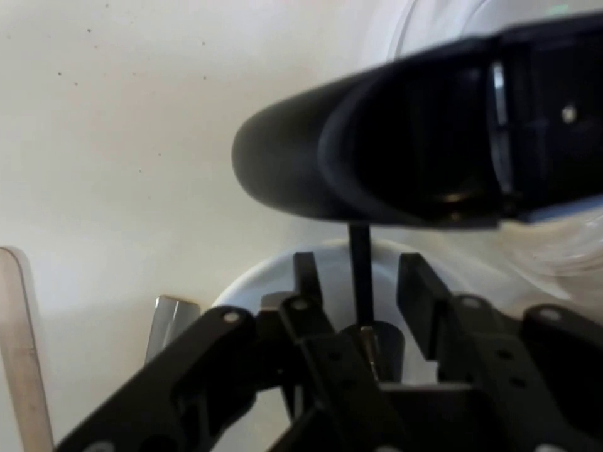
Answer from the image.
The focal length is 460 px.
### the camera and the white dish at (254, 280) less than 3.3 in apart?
no

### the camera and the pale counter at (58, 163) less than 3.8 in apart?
no

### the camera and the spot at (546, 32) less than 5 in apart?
yes

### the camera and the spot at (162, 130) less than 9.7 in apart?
yes

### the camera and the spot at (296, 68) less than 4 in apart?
no

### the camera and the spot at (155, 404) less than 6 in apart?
yes

